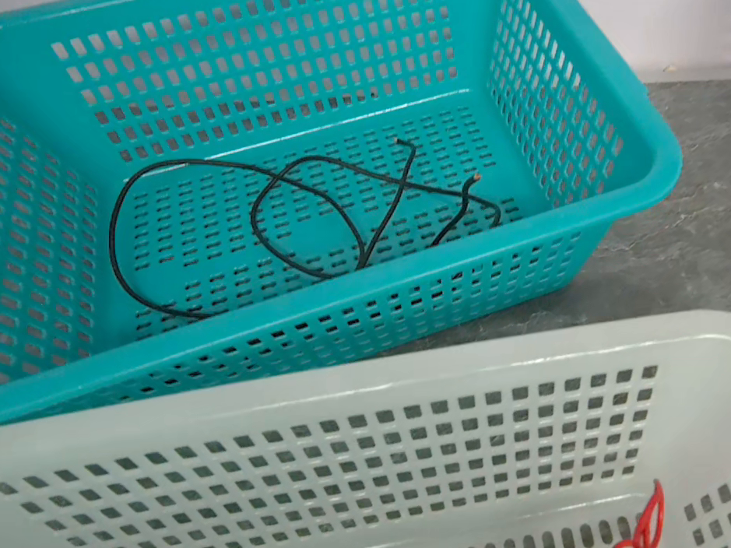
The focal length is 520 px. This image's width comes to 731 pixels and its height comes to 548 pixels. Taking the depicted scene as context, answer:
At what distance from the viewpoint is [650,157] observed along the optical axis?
227 mm

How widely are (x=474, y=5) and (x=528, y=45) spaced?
0.235 feet

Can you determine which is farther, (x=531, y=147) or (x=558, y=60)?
(x=531, y=147)

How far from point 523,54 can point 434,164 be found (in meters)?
0.09

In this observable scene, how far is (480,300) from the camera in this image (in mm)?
287

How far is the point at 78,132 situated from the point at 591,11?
38.4cm

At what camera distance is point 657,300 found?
0.29 metres

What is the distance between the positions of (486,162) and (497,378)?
0.755 feet

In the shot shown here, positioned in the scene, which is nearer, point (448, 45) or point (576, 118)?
point (576, 118)

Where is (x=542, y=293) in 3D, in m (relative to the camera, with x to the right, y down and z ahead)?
(0.109, 0.011, 0.306)

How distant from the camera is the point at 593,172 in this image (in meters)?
0.28

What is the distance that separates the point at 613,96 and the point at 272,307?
0.628 ft

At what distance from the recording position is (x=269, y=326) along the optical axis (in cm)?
21.7

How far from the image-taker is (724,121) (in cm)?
36.2

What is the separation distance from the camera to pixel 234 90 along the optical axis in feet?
1.36

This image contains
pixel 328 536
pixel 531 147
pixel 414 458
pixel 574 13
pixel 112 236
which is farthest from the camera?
pixel 112 236

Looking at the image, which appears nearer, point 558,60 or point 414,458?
point 414,458

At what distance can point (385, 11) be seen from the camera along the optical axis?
392mm

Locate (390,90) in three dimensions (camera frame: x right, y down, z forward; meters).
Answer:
(0.024, -0.132, 0.425)

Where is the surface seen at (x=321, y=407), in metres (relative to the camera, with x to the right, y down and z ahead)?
(-0.014, 0.046, 0.197)

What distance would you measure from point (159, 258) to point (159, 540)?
190mm

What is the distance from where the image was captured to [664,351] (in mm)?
177

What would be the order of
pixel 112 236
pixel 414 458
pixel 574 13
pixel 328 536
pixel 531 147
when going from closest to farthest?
1. pixel 414 458
2. pixel 328 536
3. pixel 574 13
4. pixel 531 147
5. pixel 112 236
